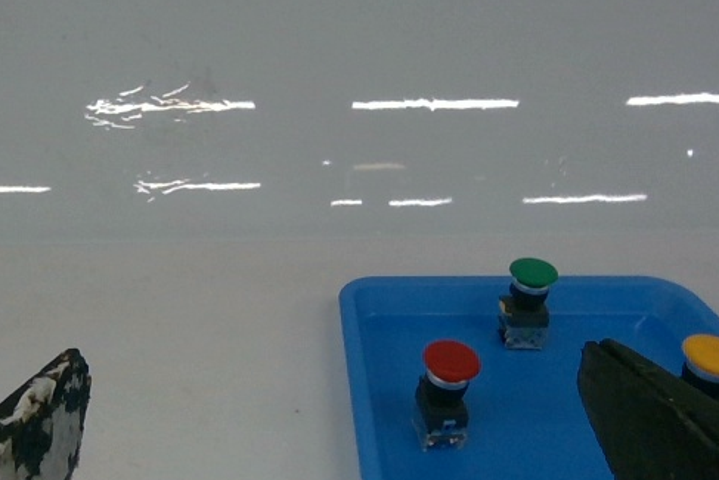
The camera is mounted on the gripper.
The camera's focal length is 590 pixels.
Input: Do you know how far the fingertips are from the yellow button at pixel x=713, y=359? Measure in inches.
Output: That's about 16.4 inches.
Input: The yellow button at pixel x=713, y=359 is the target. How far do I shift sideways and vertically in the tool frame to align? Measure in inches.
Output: The alignment correction needed for the yellow button at pixel x=713, y=359 in the gripper frame is 11.1 inches to the right and 8.3 inches down.
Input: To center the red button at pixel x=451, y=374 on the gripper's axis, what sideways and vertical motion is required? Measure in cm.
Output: To line the gripper up with the red button at pixel x=451, y=374 in its own frame, it should move 9.8 centimetres to the right and 21.0 centimetres down.
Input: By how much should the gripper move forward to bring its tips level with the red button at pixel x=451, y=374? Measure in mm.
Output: 209 millimetres in the pointing direction.
